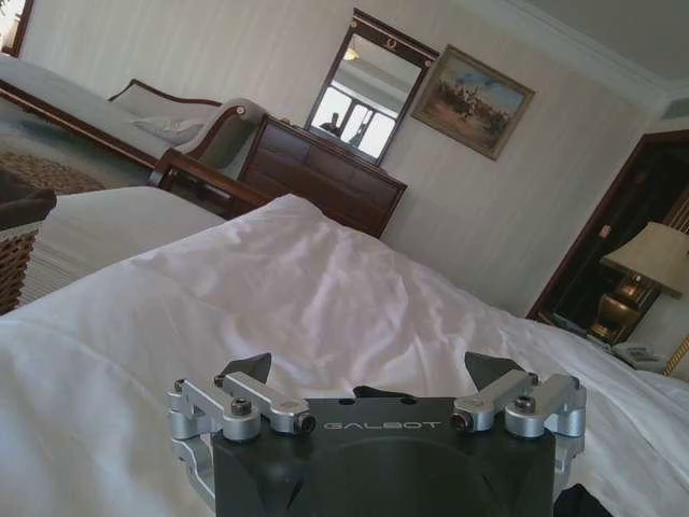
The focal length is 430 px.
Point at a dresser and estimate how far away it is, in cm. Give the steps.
Position in the image: (287, 161)
Opposite edges: (252, 146), (391, 213)
Span in pixels = sqrt((391 - 252)^2 + (213 - 146)^2) = 154 px
True span ≈ 110.7 cm
Depth = focal length * true span / span in pixels = 430 * 110.7 / 154 = 309.1 cm
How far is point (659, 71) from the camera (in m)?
3.17
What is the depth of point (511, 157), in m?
3.46
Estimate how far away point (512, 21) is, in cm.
322.5
